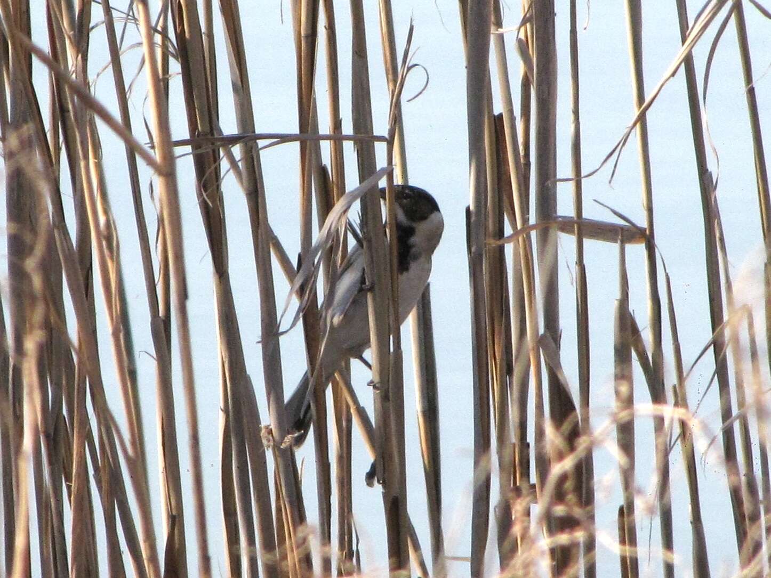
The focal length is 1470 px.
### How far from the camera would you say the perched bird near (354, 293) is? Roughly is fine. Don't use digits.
Twenty-eight inches

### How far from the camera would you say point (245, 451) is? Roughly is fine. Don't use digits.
Twenty-two inches

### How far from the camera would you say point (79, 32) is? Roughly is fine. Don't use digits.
Twenty-one inches

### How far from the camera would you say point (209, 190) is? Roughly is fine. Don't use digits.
Twenty-one inches

